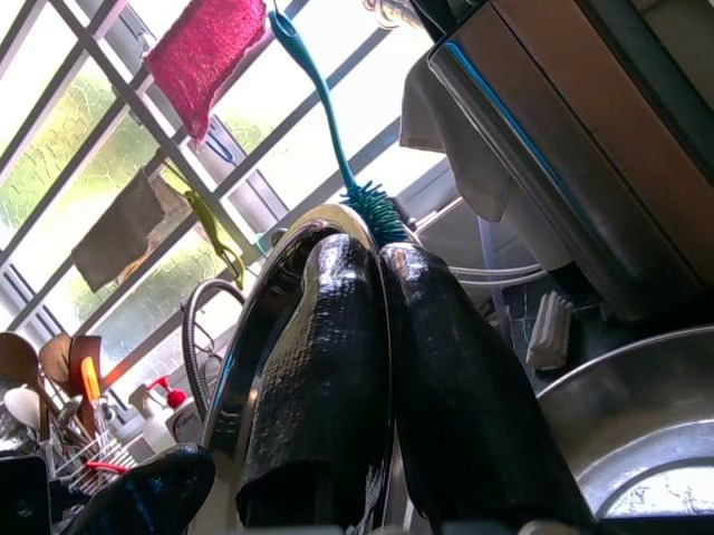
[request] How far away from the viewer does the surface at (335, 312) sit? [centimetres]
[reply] 6.6 centimetres
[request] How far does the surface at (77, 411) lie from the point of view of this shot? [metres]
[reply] 0.784 metres
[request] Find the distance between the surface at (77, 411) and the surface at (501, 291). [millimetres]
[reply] 763 millimetres
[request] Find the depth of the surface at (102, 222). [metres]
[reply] 0.783 metres
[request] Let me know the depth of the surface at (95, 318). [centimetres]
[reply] 84.3 centimetres
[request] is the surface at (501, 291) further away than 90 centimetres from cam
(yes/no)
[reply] no
